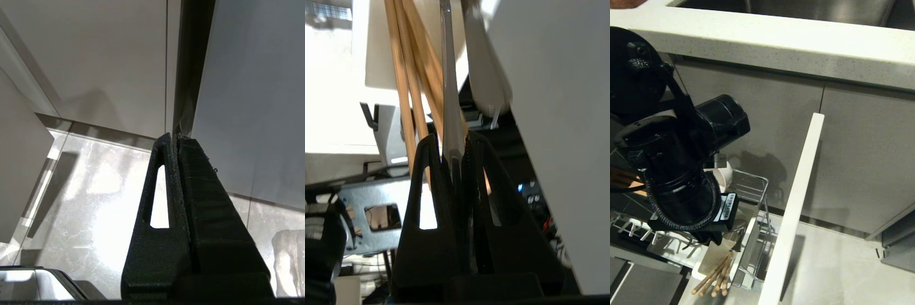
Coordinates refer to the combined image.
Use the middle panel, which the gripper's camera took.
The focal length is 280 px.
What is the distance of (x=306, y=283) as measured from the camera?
333 mm

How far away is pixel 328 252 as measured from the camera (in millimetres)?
371

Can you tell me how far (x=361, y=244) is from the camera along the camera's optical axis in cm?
46.3

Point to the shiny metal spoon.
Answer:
(451, 106)

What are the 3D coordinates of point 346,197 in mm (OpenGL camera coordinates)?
(-176, -72, -425)

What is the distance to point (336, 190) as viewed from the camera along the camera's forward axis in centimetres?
41.9

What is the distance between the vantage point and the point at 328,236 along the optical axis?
39.0cm

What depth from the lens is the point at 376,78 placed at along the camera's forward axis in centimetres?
20.0

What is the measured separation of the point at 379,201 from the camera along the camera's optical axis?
0.438 metres

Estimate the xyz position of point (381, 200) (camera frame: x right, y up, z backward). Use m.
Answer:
(-0.124, -0.077, -0.438)

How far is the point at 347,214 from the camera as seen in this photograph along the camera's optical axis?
1.430ft
